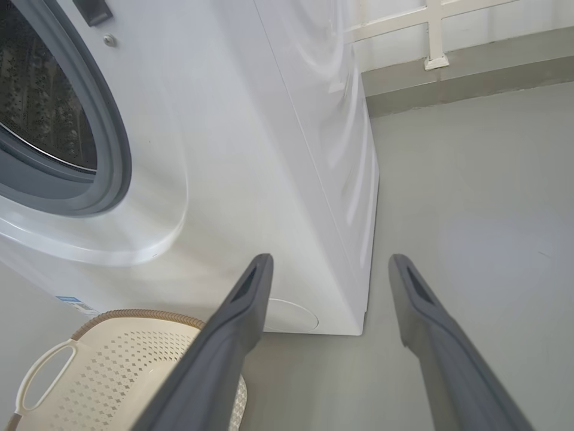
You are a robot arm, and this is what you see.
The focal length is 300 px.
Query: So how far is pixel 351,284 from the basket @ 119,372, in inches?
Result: That's roughly 16.6 in.
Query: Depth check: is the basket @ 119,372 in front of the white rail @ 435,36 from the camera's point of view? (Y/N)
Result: Y.
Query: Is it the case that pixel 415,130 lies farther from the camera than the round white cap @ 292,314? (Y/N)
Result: Y.
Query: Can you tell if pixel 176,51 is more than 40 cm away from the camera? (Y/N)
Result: N.
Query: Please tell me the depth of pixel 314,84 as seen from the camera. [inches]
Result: The camera is 11.4 in from pixel 314,84.
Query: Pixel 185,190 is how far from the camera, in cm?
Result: It's about 28.6 cm away.
